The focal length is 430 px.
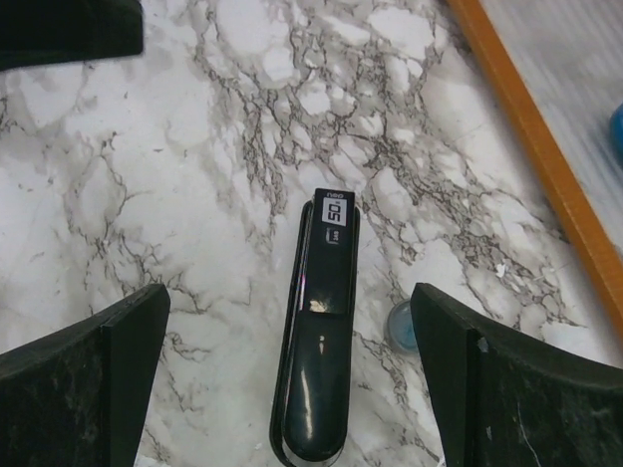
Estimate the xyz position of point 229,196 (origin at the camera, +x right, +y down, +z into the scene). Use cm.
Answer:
(-5.5, -2.5, 28.8)

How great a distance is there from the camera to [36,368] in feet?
0.249

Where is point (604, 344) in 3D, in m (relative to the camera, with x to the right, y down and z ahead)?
(0.174, 0.066, 0.257)

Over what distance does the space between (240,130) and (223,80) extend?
47 millimetres

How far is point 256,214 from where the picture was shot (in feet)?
0.931

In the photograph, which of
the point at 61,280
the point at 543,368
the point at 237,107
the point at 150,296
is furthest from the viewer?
the point at 237,107

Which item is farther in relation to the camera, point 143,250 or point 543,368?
point 143,250

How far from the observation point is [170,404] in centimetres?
24.2

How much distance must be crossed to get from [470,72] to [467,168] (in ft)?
0.278

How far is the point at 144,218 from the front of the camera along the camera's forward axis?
0.282 meters

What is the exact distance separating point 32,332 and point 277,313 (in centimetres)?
14.8

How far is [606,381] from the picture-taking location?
62mm

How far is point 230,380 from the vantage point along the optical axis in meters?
0.247

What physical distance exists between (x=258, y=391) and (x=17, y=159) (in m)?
0.231

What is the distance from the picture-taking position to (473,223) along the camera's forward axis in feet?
0.930

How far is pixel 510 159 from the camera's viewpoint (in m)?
0.300

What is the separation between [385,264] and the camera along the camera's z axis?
273 mm

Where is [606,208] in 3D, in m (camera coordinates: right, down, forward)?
(0.195, -0.016, 0.285)

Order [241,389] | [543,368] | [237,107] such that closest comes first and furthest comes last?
[543,368]
[241,389]
[237,107]

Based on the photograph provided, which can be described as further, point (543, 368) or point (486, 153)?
point (486, 153)

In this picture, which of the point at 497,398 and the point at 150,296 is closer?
the point at 497,398

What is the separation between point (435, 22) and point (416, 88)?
0.068 m

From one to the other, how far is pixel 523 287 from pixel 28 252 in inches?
12.38
